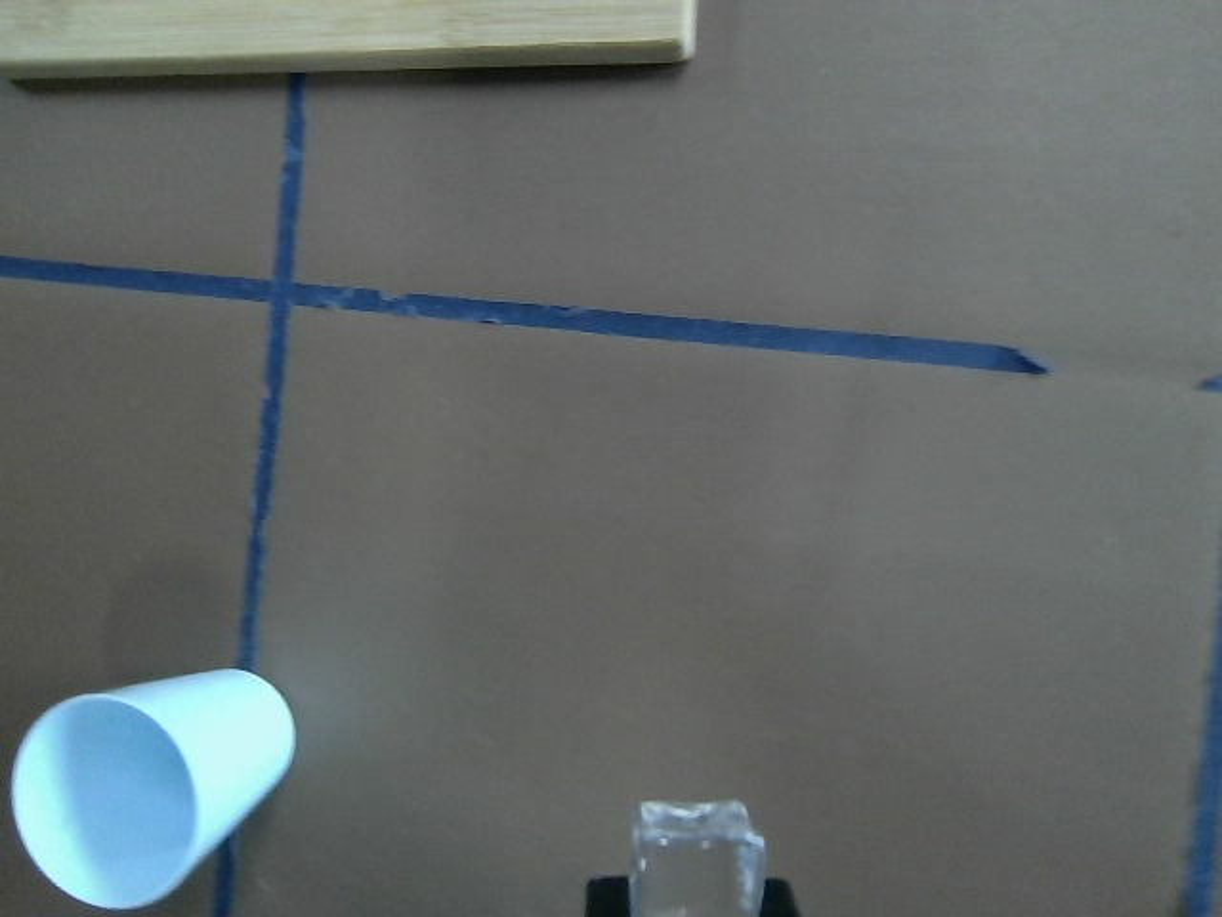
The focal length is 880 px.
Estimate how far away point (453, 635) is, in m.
0.38
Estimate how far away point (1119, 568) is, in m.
0.33
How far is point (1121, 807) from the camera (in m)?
0.33
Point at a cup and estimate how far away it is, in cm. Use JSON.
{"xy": [134, 778], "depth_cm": 37.3}
